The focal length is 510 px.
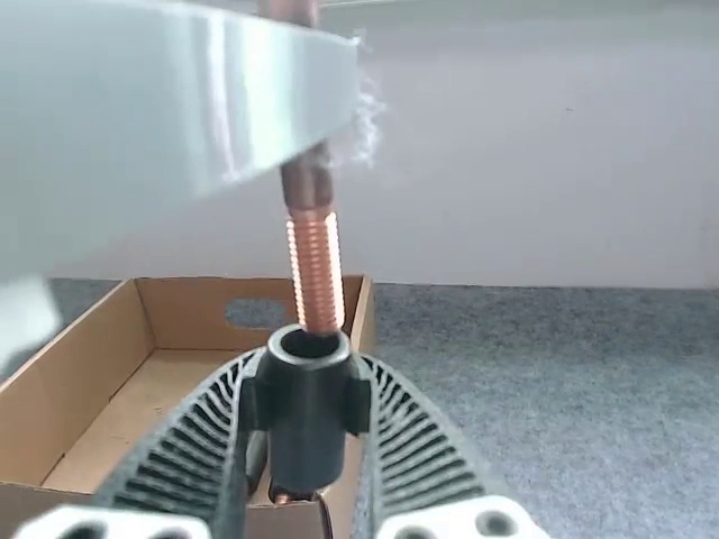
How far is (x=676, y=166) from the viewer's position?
0.390 m

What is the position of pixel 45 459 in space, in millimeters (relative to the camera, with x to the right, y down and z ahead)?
(-179, 116, 298)

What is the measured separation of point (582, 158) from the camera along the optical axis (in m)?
0.403

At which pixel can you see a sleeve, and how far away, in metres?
(301,410), 0.108 metres

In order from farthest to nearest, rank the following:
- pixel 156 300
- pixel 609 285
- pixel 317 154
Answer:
pixel 609 285
pixel 156 300
pixel 317 154

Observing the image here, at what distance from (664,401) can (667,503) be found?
3.21 inches

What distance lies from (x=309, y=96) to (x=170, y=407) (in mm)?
328

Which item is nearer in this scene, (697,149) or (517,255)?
(697,149)

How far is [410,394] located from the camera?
10.5 centimetres

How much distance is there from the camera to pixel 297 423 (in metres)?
0.110

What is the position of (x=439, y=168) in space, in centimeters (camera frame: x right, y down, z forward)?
(7.4, -7.7, 42.9)

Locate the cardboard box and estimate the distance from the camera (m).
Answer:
(67,371), 0.318 m

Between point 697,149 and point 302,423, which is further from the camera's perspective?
point 697,149

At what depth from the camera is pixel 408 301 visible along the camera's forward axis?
17.83 inches

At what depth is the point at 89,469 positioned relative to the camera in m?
0.301

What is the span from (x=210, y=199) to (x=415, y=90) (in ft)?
0.698

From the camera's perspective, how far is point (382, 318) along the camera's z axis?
0.431 metres

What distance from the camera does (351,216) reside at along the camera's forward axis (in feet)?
1.518

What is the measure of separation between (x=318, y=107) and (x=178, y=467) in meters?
0.062
